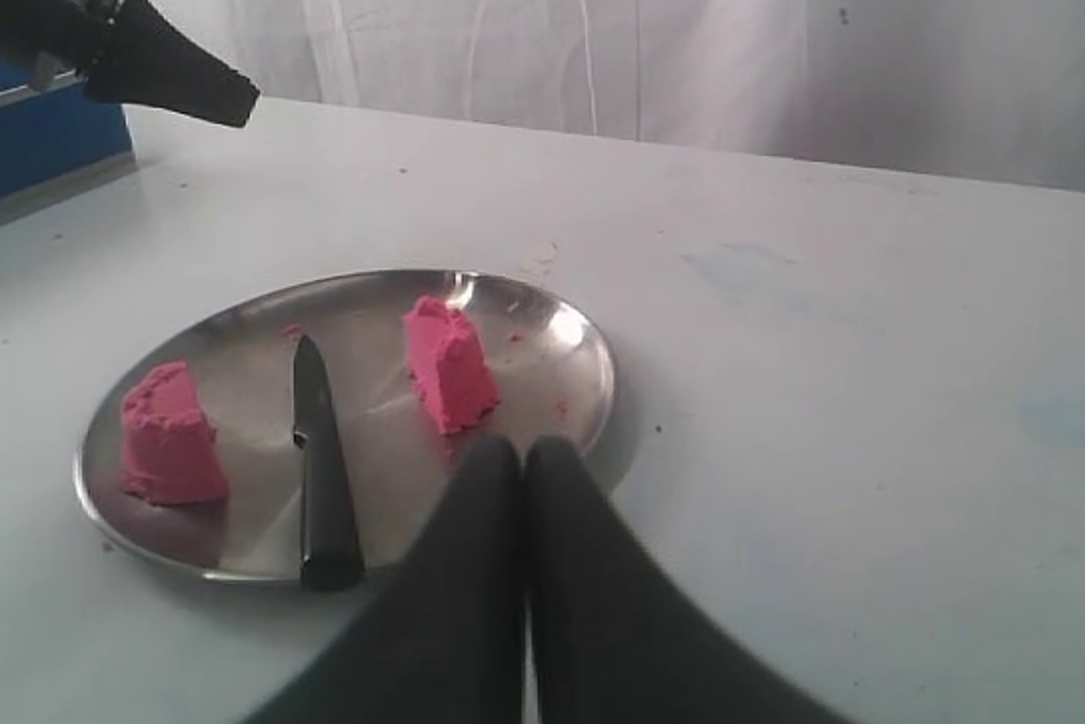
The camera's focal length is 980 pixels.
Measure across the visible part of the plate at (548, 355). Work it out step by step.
Actual size: about 23.7 cm
Edge pixels: (75, 466), (614, 384)
Size in pixels = sqrt((614 - 75)^2 + (466 - 384)^2) = 545 px
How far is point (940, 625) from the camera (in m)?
0.333
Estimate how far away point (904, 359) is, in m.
0.479
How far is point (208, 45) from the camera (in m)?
1.150
